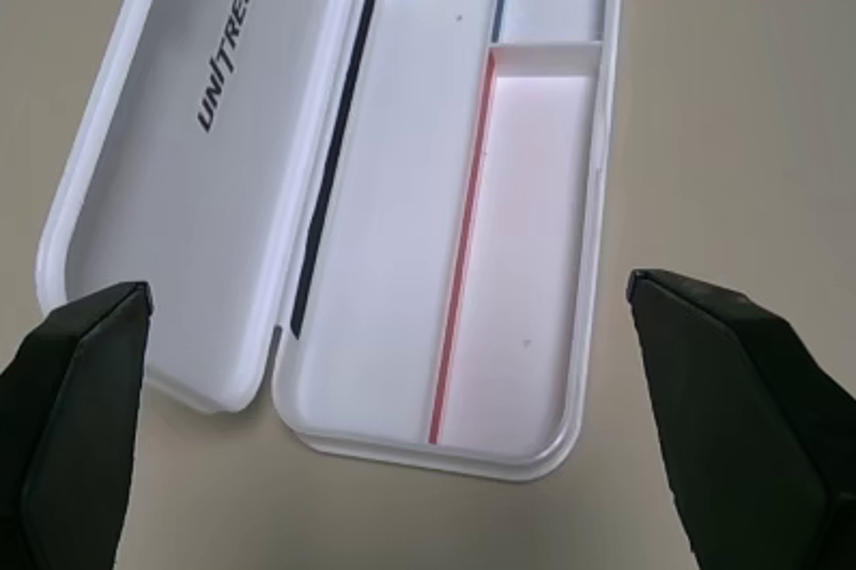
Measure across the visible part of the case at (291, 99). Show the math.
Actual size ≈ 14.4 cm
Edges: (113, 37), (601, 207)
Apparent size = √((601 - 113)² + (207 - 37)²) = 517 px
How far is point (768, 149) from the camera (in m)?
0.25
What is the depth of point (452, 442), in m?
0.24
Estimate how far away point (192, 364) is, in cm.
23.0
